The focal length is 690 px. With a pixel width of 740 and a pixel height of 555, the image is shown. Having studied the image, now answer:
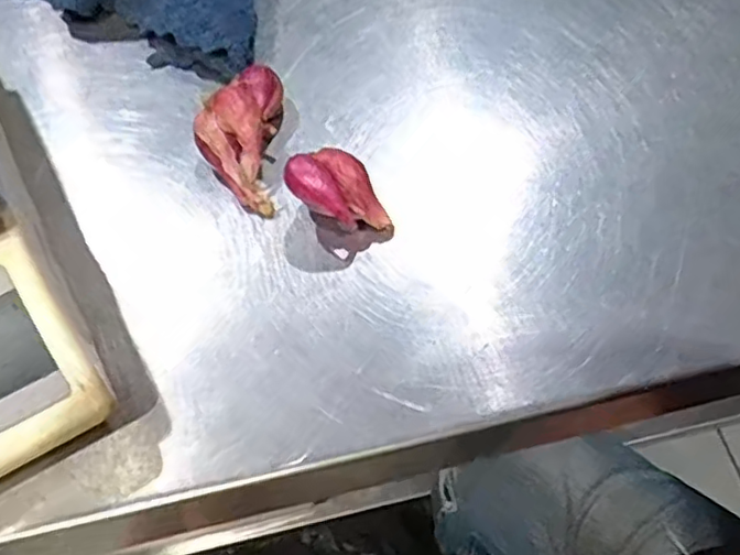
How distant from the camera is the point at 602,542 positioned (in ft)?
1.558

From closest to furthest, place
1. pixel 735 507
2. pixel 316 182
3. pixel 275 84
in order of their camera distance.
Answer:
pixel 316 182 → pixel 275 84 → pixel 735 507

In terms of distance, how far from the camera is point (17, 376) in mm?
209

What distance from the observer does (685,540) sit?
0.462 metres

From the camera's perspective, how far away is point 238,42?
30.5 cm

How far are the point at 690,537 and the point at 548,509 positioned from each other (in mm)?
95

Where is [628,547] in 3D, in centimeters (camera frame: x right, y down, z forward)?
(17.8, 18.6, 47.0)

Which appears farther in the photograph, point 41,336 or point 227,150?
point 227,150

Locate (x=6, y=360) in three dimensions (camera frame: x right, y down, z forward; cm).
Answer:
(-10.9, 2.5, 20.9)

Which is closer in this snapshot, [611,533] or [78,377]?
[78,377]

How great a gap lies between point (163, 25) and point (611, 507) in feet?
1.365

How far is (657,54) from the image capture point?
47.0 centimetres

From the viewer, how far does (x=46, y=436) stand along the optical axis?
21.0 cm

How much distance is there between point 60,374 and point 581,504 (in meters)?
0.394

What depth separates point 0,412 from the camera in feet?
0.680

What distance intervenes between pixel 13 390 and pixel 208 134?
121 mm

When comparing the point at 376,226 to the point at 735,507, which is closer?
the point at 376,226

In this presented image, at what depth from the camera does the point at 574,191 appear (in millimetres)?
639

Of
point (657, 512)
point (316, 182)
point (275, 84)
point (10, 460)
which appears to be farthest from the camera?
point (657, 512)

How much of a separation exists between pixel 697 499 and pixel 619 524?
0.075 meters

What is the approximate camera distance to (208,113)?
0.909 ft

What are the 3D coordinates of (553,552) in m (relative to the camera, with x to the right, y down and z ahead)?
(0.132, 0.197, 0.491)

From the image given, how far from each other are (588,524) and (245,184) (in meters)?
0.358
